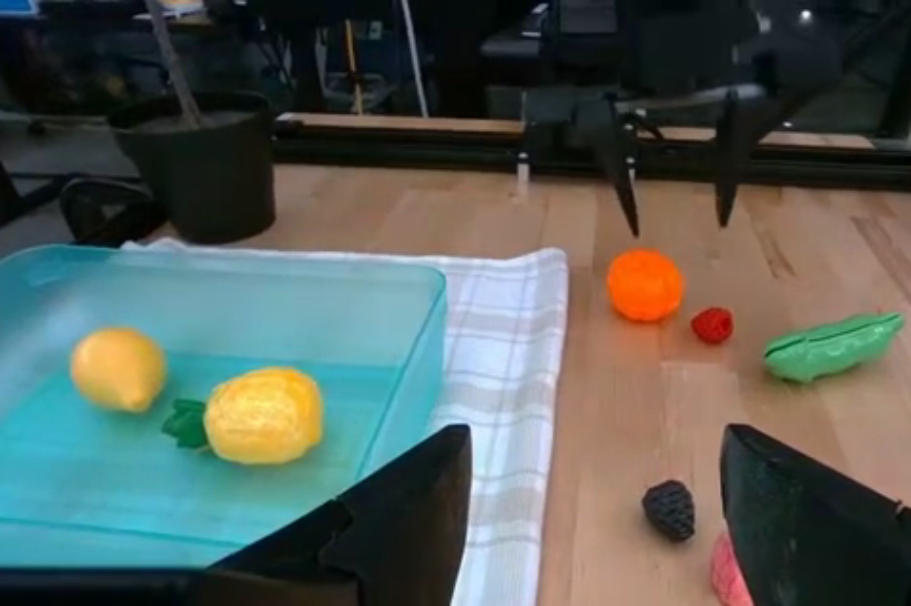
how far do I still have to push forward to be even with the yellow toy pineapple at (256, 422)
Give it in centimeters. ~15.8 cm
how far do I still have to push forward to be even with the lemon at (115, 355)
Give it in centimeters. ~20.2 cm
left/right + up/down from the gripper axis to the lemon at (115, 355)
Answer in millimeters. Left by 235 mm; down by 57 mm
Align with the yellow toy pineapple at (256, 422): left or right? Left
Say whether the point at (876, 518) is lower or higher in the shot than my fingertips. Lower
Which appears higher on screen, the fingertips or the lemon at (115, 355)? The lemon at (115, 355)
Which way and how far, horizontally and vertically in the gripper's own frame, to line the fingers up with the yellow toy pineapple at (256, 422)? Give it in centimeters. Left by 14.3 cm; down by 7.3 cm
